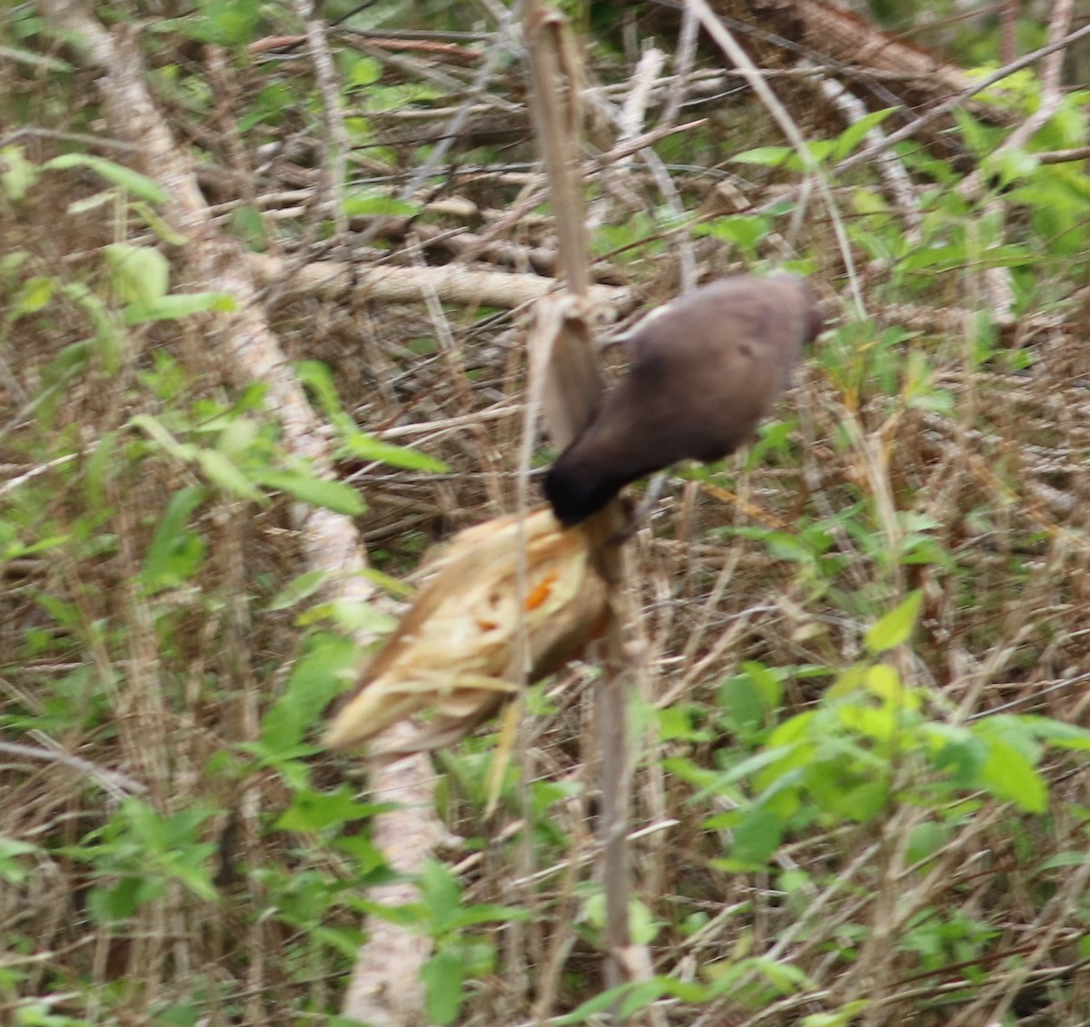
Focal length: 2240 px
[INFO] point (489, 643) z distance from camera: 1.29 m
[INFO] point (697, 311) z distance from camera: 1.30 m
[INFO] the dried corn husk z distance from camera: 1.31 m
